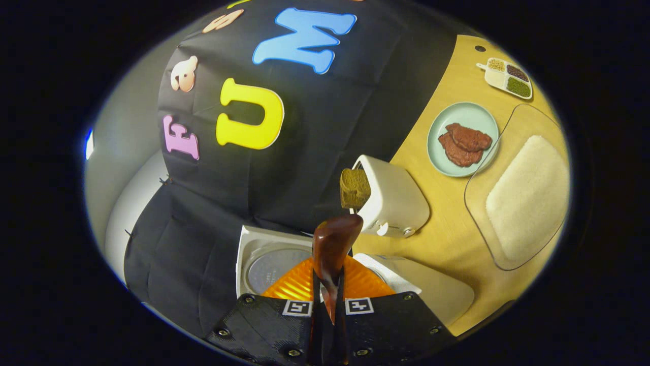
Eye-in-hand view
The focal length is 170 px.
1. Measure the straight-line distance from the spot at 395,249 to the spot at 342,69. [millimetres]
664 mm
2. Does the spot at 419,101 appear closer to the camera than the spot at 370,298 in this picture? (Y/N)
N
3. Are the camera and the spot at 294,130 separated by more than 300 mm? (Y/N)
Y
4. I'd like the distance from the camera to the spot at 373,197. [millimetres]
331 mm
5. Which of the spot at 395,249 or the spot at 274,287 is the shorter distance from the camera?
The spot at 274,287
